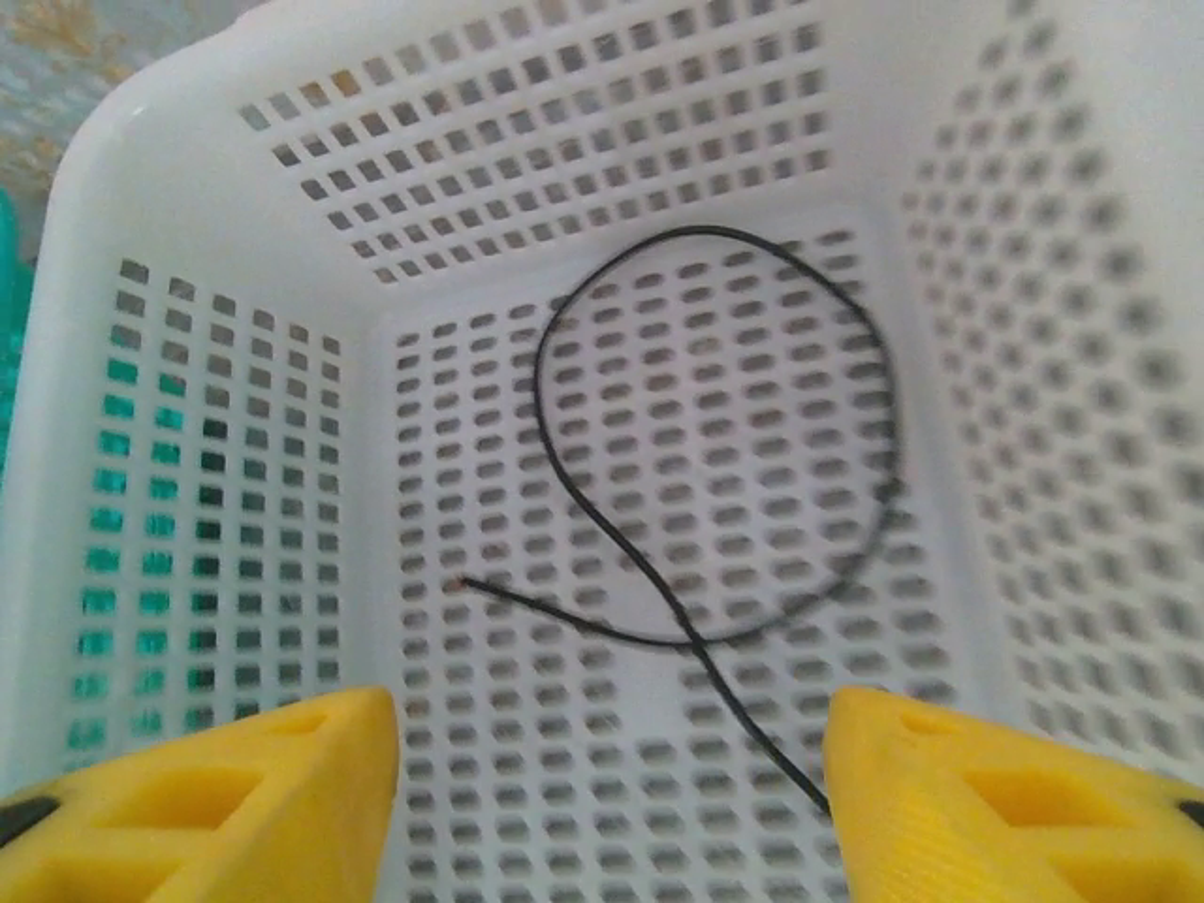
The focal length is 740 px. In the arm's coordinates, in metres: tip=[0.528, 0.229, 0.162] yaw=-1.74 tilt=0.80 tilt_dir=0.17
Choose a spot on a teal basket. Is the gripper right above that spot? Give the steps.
Teal basket: at (14, 273)
Going straight down, the gripper lands at: (758, 687)
Gap right in the image ≈ -0.179 m
Gap up in the image ≈ 0.108 m
Image right, in the arm's axes = (cos(yaw), sin(yaw)) = (cos(-1.74), sin(-1.74)) = (-0.168, -0.986)
Image up, in the arm's axes = (-sin(yaw), cos(yaw)) = (0.986, -0.168)
Move = gap right × image right + gap up × image up = -0.179 × (-0.168, -0.986) + 0.108 × (0.986, -0.168) = (0.137, 0.158) m
New position = tip + move = (0.528, 0.229) + (0.137, 0.158) = (0.665, 0.387) m
Distance to move = √(0.137² + 0.158²) = 0.209 m
Lined up (within 0.02 m)? 0.209 ≥ 0.02, so no
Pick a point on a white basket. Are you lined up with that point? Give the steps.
White basket: at (324, 221)
Going straight down, the gripper lands at: (758, 687)
Gap right in the image ≈ -0.128 m
Gap up in the image ≈ 0.149 m
Image right, in the arm's axes = (cos(yaw), sin(yaw)) = (cos(-1.74), sin(-1.74)) = (-0.168, -0.986)
Image up, in the arm's axes = (-sin(yaw), cos(yaw)) = (0.986, -0.168)
Move = gap right × image right + gap up × image up = -0.128 × (-0.168, -0.986) + 0.149 × (0.986, -0.168) = (0.168, 0.101) m
New position = tip + move = (0.528, 0.229) + (0.168, 0.101) = (0.696, 0.330) m
Distance to move = √(0.168² + 0.101²) = 0.196 m
Lined up (within 0.02 m)? 0.196 ≥ 0.02, so no
